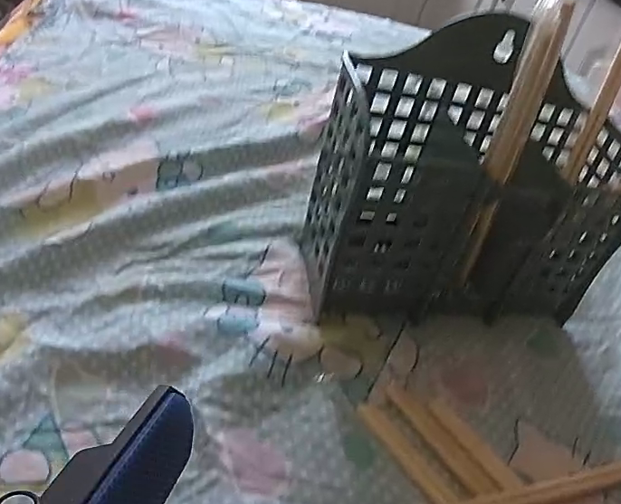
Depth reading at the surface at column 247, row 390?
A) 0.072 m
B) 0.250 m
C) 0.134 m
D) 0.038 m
B
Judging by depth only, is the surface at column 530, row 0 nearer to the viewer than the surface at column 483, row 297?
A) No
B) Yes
A
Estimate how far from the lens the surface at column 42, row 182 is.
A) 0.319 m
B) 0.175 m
A
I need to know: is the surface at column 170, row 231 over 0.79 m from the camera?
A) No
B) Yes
A
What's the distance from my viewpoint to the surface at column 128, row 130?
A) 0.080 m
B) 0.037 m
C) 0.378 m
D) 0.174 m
C
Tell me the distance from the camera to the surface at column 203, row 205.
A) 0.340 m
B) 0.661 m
A
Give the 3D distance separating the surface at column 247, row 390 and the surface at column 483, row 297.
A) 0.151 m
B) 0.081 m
A
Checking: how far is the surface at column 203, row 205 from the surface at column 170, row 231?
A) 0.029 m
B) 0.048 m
A
